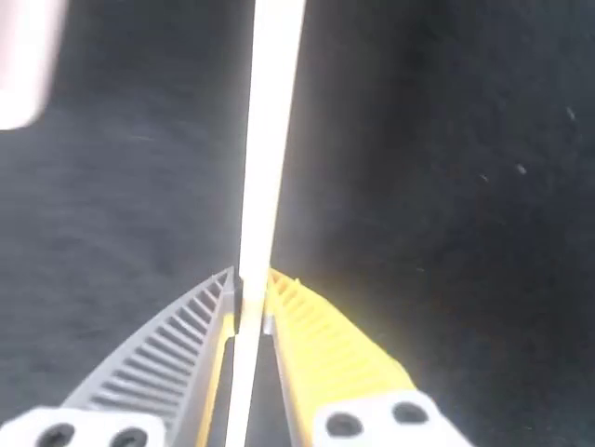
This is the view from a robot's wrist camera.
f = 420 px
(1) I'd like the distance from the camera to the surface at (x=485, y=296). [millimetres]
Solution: about 161 millimetres
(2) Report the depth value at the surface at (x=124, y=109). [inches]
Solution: about 6.5 inches
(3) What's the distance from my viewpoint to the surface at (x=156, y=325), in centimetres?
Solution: about 9.8 centimetres
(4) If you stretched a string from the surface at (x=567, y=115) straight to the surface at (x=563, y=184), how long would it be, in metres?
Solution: about 0.024 metres
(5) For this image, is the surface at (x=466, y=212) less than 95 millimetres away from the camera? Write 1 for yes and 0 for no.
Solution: 0
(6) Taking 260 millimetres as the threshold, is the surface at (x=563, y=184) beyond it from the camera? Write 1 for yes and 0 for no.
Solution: 0
